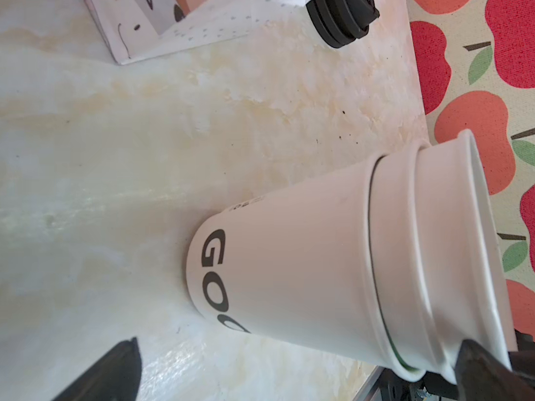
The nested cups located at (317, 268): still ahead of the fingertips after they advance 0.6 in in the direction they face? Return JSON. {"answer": true}
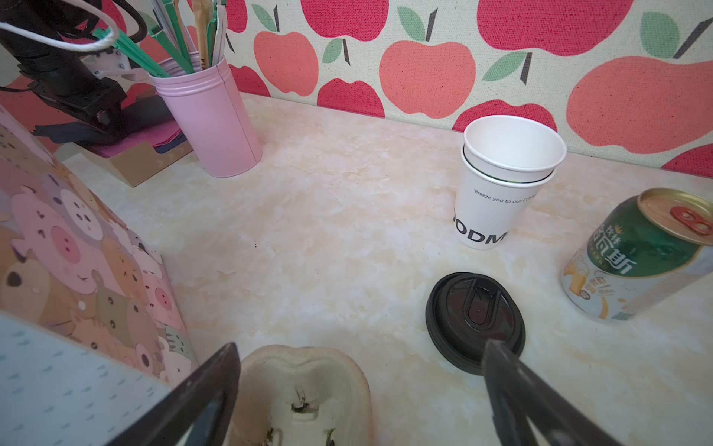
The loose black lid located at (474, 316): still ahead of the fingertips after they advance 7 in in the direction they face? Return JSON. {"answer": false}
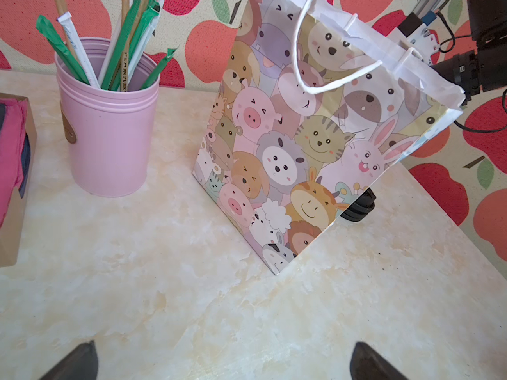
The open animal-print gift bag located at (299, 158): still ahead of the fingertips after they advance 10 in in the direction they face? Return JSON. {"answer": false}
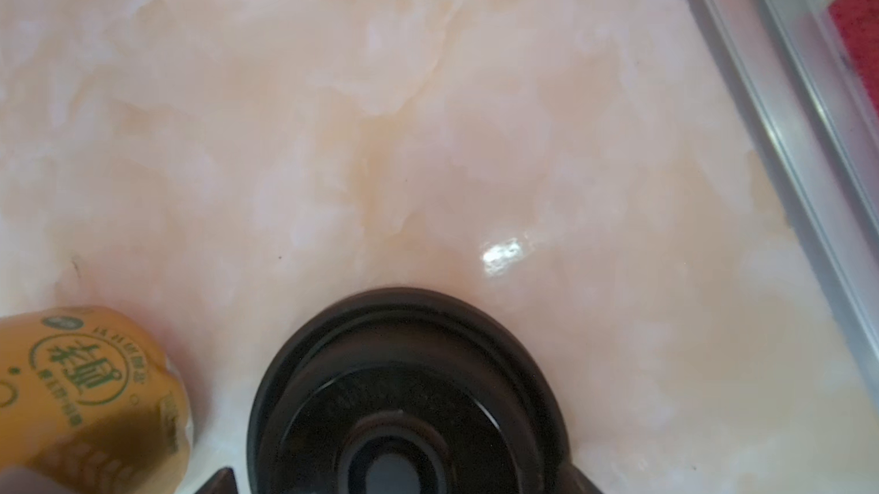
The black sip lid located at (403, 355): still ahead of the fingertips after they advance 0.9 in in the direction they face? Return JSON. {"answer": false}
